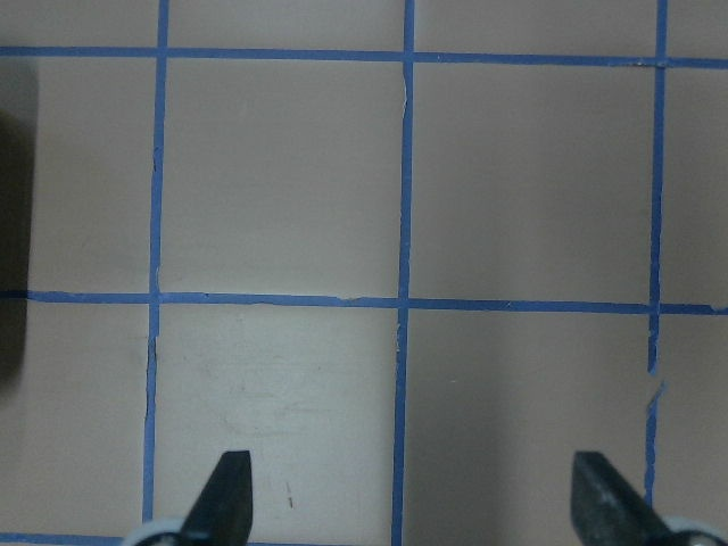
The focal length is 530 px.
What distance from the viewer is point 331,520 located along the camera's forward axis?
50.3cm

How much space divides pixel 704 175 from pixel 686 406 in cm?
22.2

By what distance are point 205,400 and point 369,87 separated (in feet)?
1.11

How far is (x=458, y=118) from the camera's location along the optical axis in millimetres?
505

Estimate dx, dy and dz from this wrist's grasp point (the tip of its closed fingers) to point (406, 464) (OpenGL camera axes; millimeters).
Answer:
(24, -126, -342)

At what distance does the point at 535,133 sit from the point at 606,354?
0.22 meters

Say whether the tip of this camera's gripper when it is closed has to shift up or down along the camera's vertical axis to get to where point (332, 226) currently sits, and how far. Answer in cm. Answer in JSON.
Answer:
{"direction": "up", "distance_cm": 10.2}

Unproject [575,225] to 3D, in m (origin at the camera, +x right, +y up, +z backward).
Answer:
(0.197, 0.044, -0.504)

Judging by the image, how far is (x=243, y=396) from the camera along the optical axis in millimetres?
504

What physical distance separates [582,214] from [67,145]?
19.69 inches

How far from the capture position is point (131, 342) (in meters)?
0.51

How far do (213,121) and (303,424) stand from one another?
304 mm

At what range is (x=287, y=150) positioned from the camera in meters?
0.51

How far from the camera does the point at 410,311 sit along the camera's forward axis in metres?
0.50

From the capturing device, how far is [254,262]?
50.5cm

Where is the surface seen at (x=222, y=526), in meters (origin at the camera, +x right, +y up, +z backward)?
(-0.033, -0.057, -0.117)

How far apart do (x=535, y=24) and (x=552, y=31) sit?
0.02 m

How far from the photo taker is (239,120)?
0.51 metres

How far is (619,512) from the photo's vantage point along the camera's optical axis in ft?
0.38

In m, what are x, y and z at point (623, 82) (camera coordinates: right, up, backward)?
(0.245, 0.182, -0.504)

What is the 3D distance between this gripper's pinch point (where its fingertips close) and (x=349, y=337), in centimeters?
34.5

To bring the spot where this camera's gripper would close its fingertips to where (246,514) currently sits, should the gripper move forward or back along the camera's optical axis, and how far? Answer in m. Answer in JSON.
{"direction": "back", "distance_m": 0.019}
